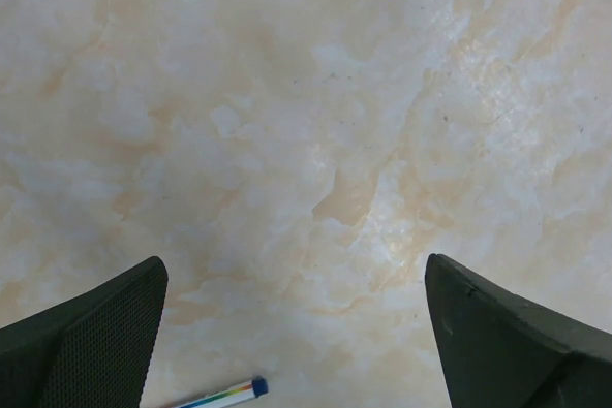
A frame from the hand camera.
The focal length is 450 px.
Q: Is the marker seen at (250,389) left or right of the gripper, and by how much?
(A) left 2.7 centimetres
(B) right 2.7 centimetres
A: A
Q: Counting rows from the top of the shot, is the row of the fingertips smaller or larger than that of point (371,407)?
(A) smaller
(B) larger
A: A
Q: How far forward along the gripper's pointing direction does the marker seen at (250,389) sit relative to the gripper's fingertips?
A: 0.7 centimetres
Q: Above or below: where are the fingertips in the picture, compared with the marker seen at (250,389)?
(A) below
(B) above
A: B
